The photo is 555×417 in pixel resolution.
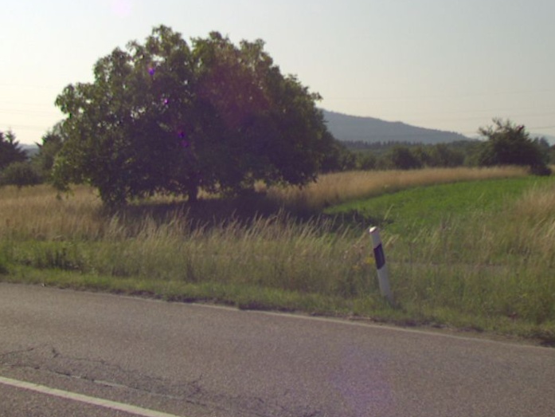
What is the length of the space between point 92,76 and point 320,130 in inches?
385

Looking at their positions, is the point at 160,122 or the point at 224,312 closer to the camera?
the point at 224,312

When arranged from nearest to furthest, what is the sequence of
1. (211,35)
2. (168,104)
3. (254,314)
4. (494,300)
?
(254,314) < (494,300) < (168,104) < (211,35)

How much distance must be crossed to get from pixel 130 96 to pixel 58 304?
23275 mm

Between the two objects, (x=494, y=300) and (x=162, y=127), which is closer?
(x=494, y=300)

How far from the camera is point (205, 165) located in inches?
1108

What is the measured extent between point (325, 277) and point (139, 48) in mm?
23154

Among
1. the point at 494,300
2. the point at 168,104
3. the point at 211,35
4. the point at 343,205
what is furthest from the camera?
the point at 343,205

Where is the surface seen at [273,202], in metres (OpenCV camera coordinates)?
(-0.22, -0.27, 32.80)

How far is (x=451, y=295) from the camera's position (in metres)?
10.7

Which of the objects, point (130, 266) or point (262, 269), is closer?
point (262, 269)

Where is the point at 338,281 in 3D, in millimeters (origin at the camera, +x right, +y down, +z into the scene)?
(844, 1023, 11580)

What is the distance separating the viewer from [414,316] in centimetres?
874

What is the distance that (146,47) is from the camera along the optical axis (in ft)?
98.3

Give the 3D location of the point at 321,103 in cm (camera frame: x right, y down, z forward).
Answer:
(171, -415, 3250)

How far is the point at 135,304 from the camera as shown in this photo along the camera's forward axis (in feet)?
34.1

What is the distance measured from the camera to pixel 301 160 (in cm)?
3243

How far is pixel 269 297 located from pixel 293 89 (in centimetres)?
2385

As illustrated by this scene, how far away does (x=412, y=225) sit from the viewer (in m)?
26.0

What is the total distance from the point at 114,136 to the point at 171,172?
103 inches

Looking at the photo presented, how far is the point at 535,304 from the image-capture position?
10.0 metres

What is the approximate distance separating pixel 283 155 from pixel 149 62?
7093 mm

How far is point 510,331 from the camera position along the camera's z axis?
8151 millimetres
